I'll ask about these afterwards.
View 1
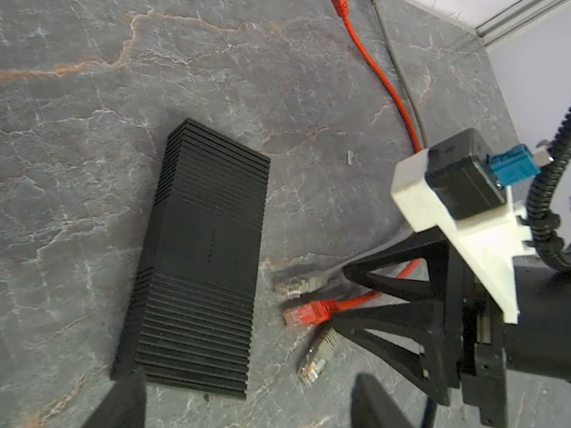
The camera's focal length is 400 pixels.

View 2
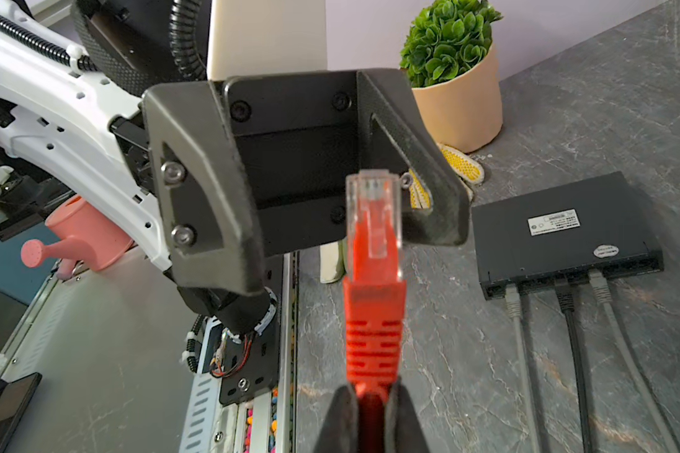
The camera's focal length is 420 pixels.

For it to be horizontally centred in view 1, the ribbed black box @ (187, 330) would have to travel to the right.
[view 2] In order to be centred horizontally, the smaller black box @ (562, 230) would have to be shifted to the left.
